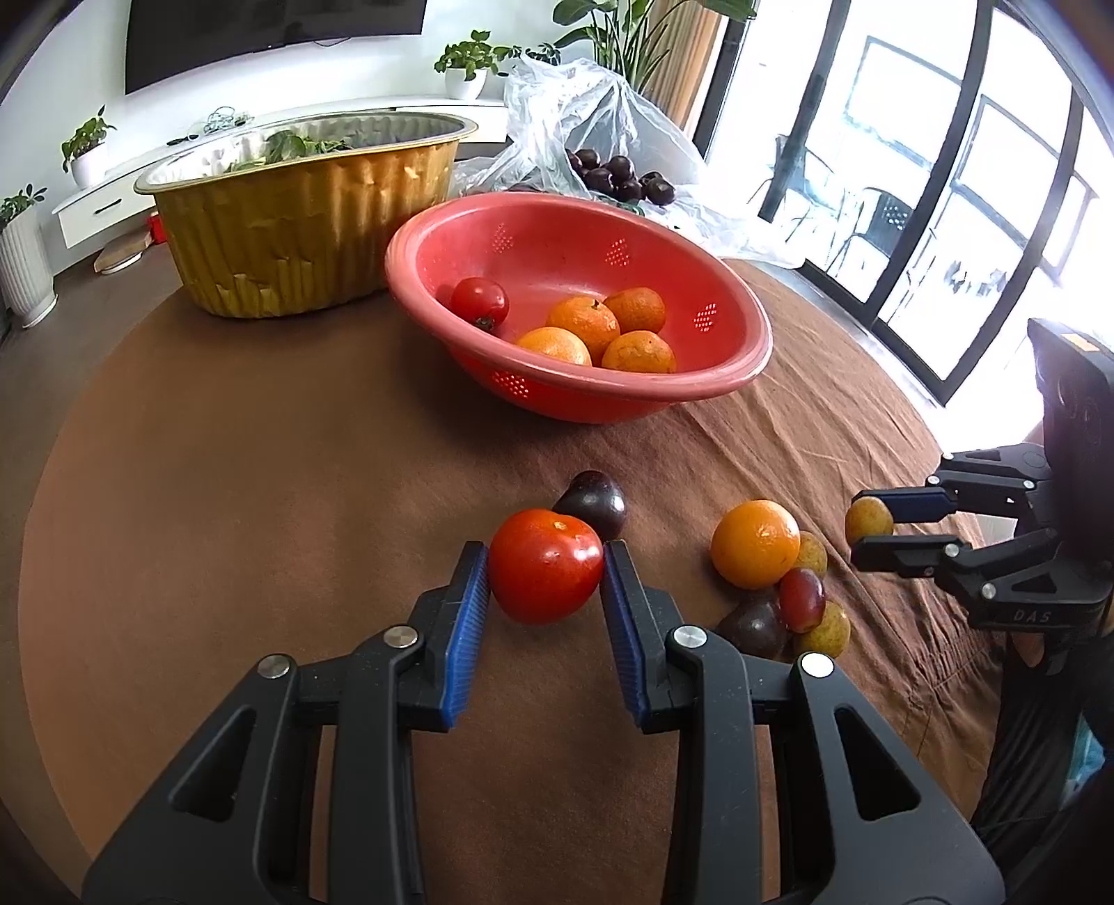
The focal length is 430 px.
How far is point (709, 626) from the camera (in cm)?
14.9
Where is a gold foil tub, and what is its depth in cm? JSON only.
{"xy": [292, 237], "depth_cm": 17.6}
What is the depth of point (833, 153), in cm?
149.2
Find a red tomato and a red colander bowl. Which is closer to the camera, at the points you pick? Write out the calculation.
Red tomato: at (547, 557), depth ≈ 10.5 cm
Red colander bowl: at (547, 249), depth ≈ 26.8 cm
Depths: 10.5 < 26.8
Answer: red tomato
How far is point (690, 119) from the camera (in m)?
1.813
